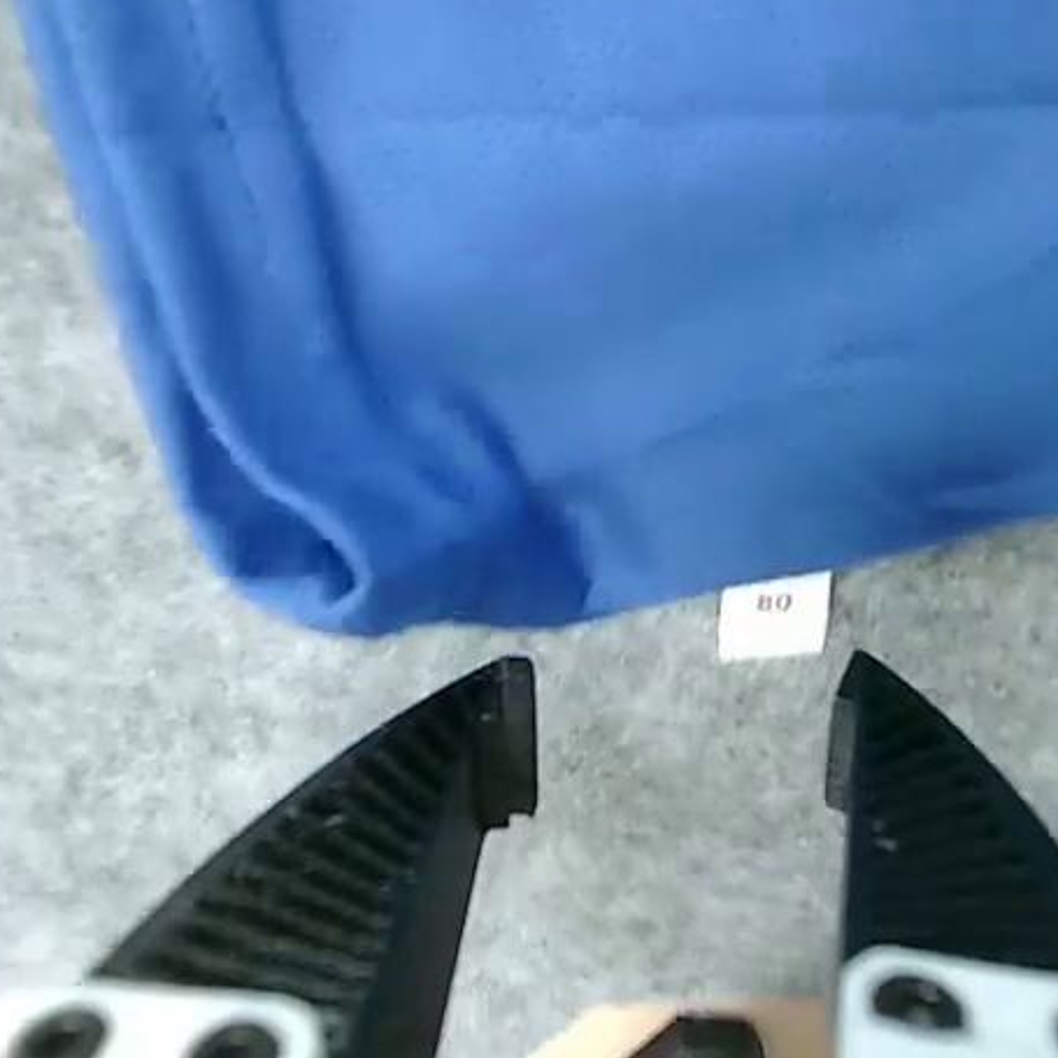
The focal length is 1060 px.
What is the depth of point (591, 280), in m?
0.124
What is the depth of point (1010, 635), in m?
0.152
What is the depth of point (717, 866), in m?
0.171
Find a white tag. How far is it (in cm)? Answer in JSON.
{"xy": [773, 615], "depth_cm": 14.8}
